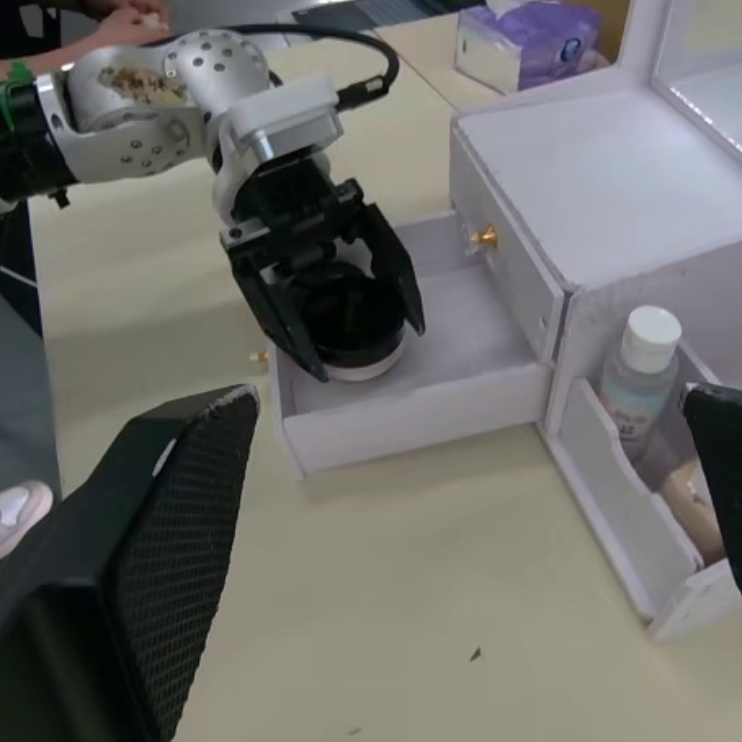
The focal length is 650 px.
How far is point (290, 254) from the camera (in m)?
0.33
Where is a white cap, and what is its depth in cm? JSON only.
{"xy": [652, 329], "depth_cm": 26.7}
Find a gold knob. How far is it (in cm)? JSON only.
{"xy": [482, 239], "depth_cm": 34.4}
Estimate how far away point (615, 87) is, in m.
0.38
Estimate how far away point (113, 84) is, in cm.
32.4
